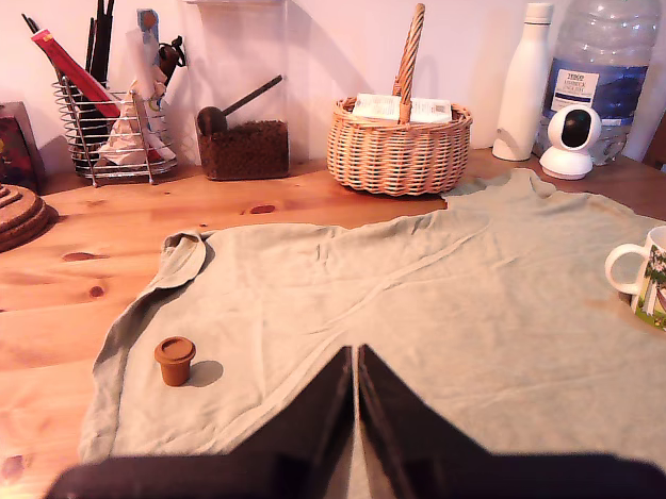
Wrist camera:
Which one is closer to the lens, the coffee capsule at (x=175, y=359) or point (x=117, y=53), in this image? the coffee capsule at (x=175, y=359)
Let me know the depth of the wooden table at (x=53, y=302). 19.0 inches
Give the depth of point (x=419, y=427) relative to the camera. 3.3 inches
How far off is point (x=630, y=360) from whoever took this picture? 16.7 inches
